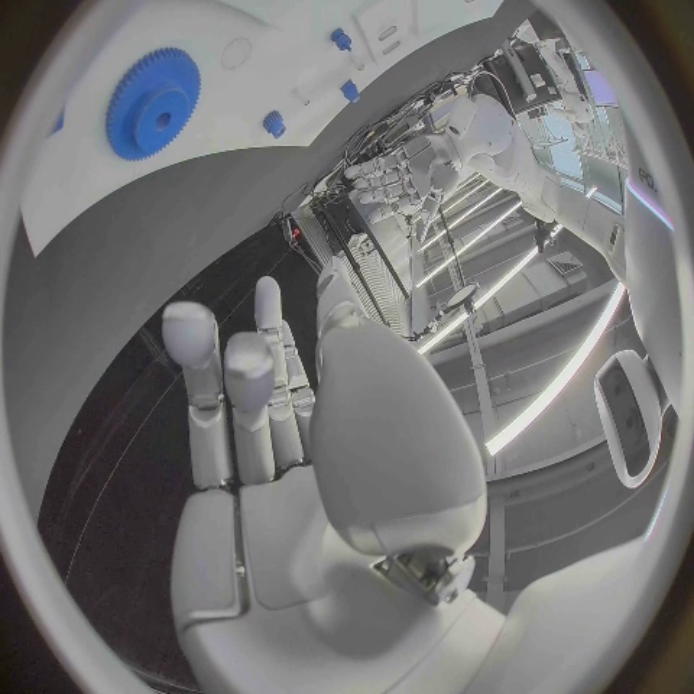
farther item, the spot at pixel <326, 188> vs the spot at pixel <203, 207>:
The spot at pixel <326, 188>
straight-line distance the spot at pixel <326, 188> to the spot at pixel <230, 169>:
26 inches
estimated depth of the spot at pixel <399, 162>:
11 inches
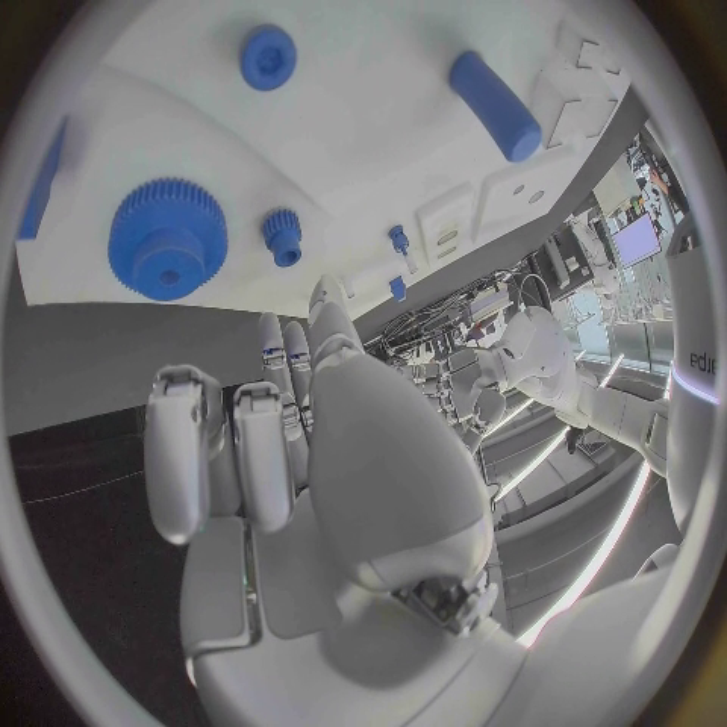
farther item, the spot at pixel <520, 527> vs the spot at pixel <296, 220>:
The spot at pixel <520, 527>
straight-line distance the spot at pixel <296, 220> to the spot at pixel <250, 349>:
8 inches
estimated depth of the spot at pixel <459, 170>:
4 inches
